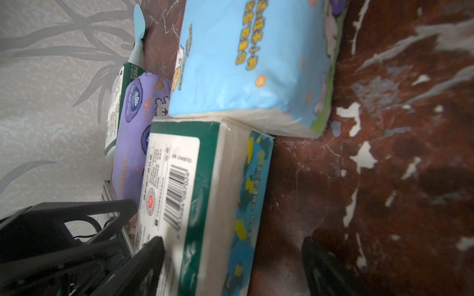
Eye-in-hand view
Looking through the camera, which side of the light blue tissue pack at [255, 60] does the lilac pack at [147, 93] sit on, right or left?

left

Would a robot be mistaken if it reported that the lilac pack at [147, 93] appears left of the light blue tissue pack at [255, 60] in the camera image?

no

